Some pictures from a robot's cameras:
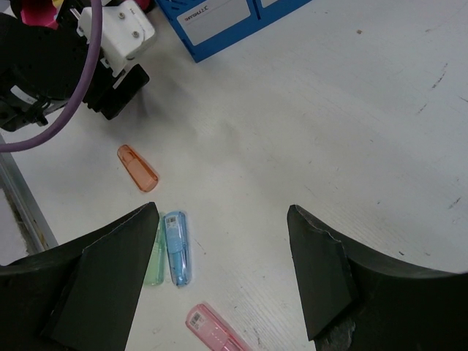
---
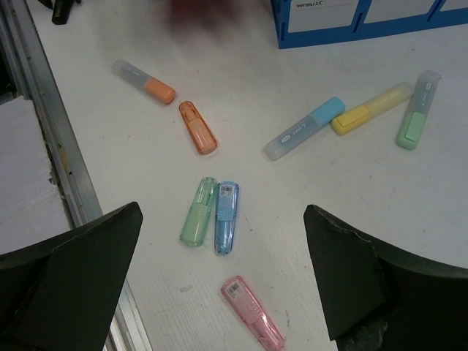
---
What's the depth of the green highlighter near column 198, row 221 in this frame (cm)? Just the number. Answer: 33.3
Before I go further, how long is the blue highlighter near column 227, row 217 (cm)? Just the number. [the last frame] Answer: 8.5
